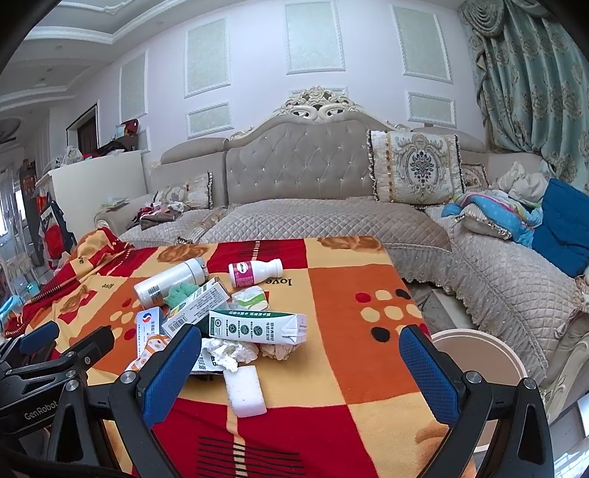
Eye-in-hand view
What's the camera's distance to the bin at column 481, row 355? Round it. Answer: 32 cm
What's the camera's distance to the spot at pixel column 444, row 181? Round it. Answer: 132 cm
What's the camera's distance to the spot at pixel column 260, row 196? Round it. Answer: 172 cm
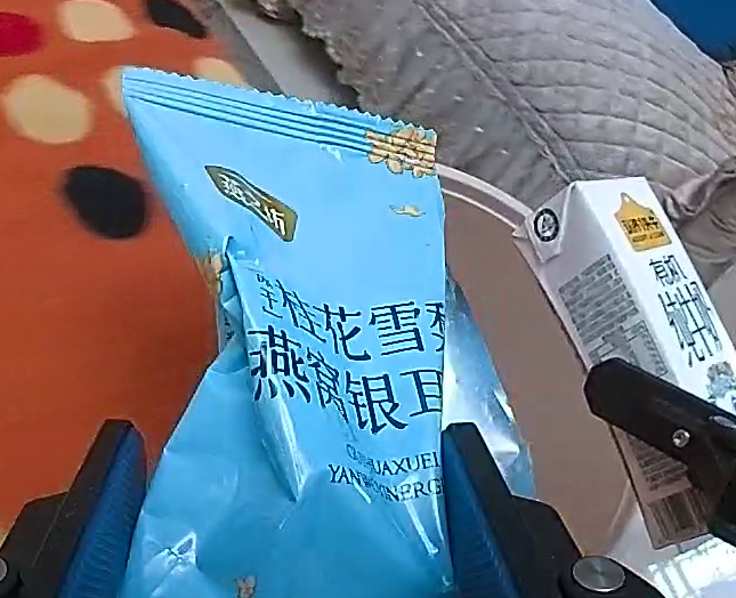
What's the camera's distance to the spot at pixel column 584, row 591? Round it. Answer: 8 cm
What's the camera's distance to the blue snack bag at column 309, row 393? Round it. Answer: 11 cm
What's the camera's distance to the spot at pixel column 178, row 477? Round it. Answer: 10 cm
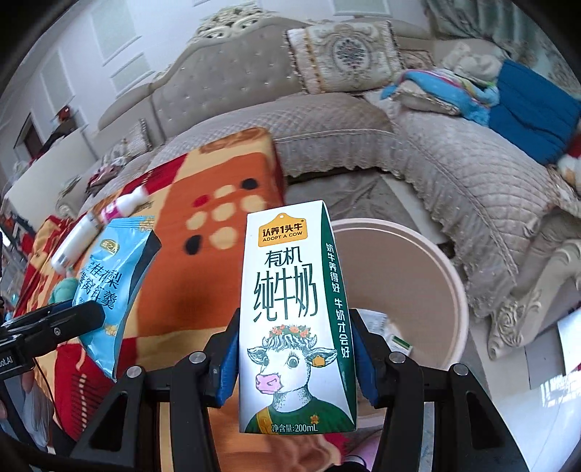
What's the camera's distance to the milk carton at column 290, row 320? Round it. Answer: 9 cm
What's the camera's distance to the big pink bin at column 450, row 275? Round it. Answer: 21 cm
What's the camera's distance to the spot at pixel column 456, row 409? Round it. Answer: 4 cm
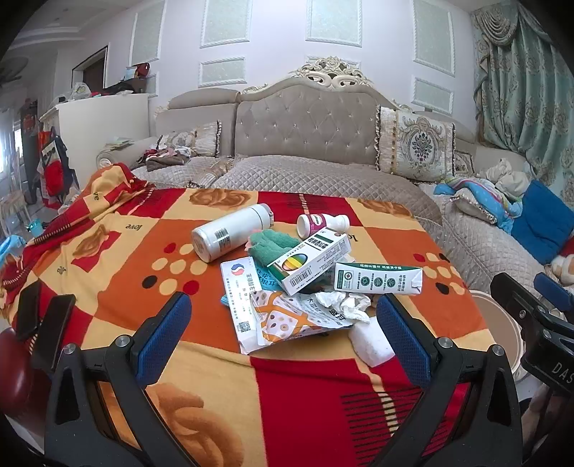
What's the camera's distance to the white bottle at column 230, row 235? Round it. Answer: 37 cm
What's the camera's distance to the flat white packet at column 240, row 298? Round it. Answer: 26 cm
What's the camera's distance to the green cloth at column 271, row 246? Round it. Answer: 32 cm
